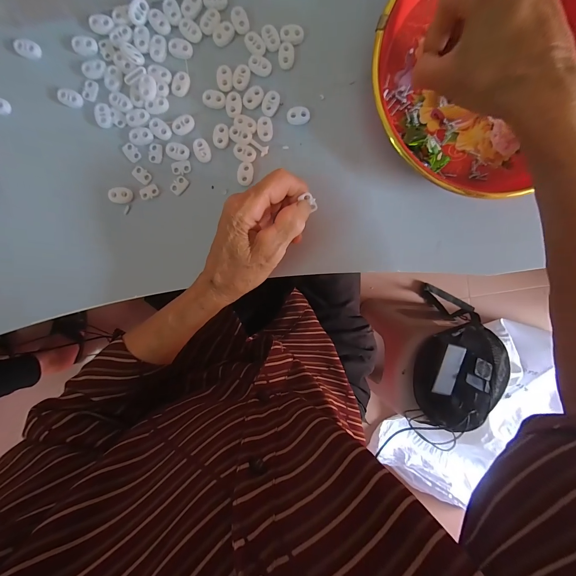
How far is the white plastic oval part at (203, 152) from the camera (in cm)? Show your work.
Endpoints: (197, 138), (206, 163)
Actual size ≈ 2.6 cm
Size in pixels = √((206 − 197)² + (163 − 138)²) = 27 px
Focal length ≈ 270 px
Depth = focal length × actual size ÷ size in pixels = 270 × 2.6 ÷ 27 = 26.0 cm
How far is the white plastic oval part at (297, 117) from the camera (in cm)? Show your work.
Endpoints: (286, 115), (310, 115)
Actual size ≈ 2.3 cm
Size in pixels = 310 − 286 = 24 px
Depth = focal length × actual size ÷ size in pixels = 270 × 2.3 ÷ 24 = 25.9 cm
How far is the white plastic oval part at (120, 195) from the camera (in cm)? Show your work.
Endpoints: (107, 195), (133, 195)
Actual size ≈ 2.5 cm
Size in pixels = 133 − 107 = 26 px
Depth = focal length × actual size ÷ size in pixels = 270 × 2.5 ÷ 26 = 26.0 cm
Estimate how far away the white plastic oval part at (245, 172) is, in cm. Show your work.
Endpoints: (245, 162), (245, 186)
Actual size ≈ 2.4 cm
Size in pixels = 186 − 162 = 24 px
Depth = focal length × actual size ÷ size in pixels = 270 × 2.4 ÷ 24 = 27.0 cm
